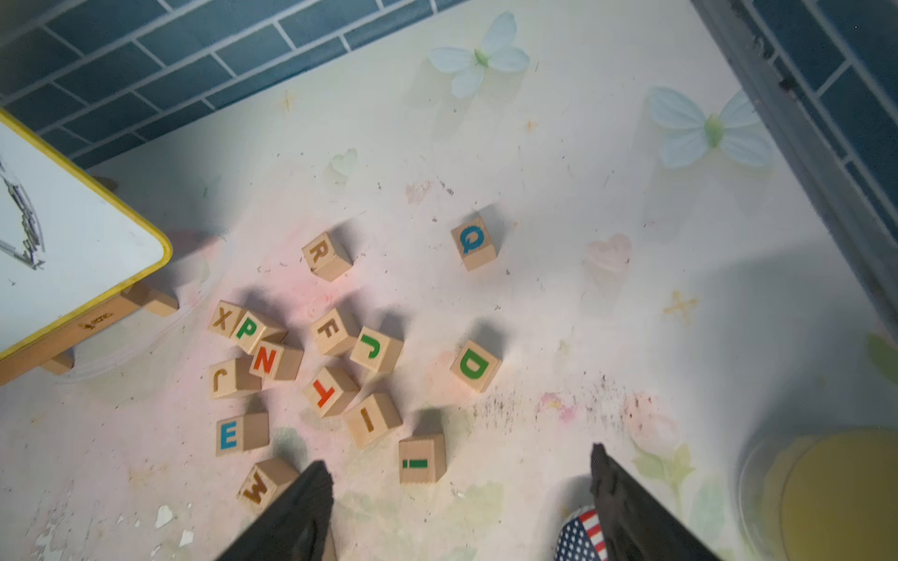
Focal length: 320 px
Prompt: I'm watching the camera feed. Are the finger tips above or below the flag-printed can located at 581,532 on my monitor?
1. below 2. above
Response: 2

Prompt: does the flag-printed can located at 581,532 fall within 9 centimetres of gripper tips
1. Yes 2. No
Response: 2

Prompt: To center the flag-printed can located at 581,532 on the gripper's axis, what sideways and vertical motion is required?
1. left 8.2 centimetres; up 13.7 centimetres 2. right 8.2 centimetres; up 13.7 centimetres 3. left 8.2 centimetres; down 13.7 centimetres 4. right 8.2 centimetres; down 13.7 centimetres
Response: 4

